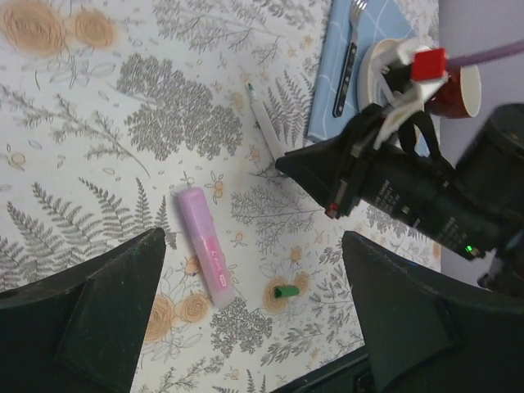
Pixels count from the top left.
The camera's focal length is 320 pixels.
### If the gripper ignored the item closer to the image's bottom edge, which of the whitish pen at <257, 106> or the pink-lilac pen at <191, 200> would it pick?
the whitish pen

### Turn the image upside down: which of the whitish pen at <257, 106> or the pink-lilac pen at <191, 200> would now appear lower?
the whitish pen

